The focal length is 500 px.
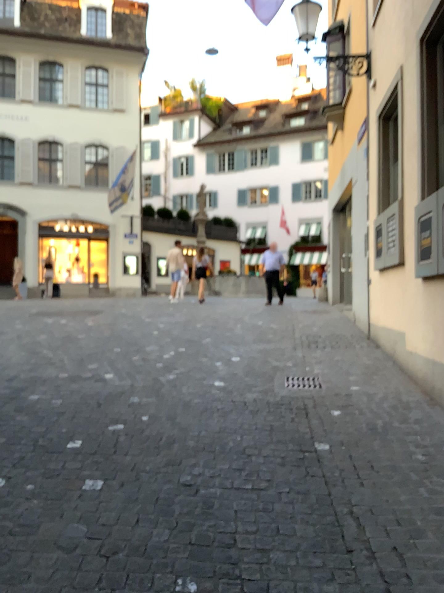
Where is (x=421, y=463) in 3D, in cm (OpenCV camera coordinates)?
(126, 109, 314)

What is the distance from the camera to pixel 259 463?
3121mm

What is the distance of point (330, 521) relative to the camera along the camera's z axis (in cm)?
250

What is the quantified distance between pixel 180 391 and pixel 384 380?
206cm

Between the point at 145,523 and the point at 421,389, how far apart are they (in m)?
3.19

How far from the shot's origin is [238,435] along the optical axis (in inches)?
140

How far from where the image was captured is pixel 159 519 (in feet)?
8.04

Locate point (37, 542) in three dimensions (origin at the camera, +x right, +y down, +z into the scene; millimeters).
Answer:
(-829, 1133, 2244)

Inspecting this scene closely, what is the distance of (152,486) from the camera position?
2.76 meters

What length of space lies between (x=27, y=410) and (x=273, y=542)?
7.75 feet

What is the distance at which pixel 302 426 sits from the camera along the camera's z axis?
3801 mm

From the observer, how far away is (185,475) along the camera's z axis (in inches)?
115

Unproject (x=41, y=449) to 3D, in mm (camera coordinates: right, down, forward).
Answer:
(-1150, 1020, 3193)

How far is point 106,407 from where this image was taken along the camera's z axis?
13.1 feet

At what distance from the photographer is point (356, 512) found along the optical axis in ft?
8.48
